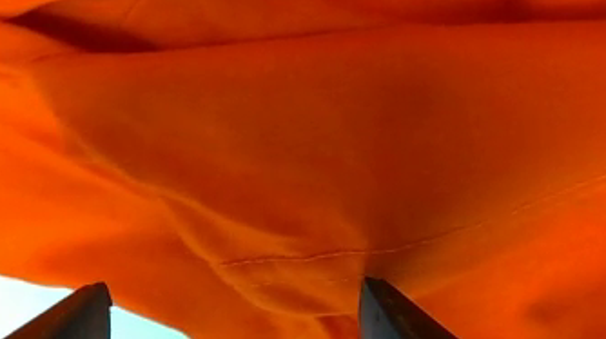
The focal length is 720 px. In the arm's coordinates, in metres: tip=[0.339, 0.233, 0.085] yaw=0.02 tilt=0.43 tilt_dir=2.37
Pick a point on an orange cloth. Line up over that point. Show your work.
Orange cloth: at (225, 42)
Going straight down, the gripper lands at: (254, 257)
Error right in the image ≈ -0.013 m
Error up in the image ≈ 0.041 m
Image right, in the arm's axes = (cos(yaw), sin(yaw)) = (cos(0.02), sin(0.02)) = (1.000, 0.020)
Image up, in the arm's axes = (-sin(yaw), cos(yaw)) = (-0.020, 1.000)
Move = error right × image right + error up × image up = -0.013 × (1.000, 0.020) + 0.041 × (-0.020, 1.000) = (-0.014, 0.041) m
Target = tip + move = (0.339, 0.233) + (-0.014, 0.041) = (0.325, 0.274) m
Distance to move = √((-0.014)² + 0.041²) = 0.043 m
Lined up already (within 0.02 m)? 0.043 ≥ 0.02, so no
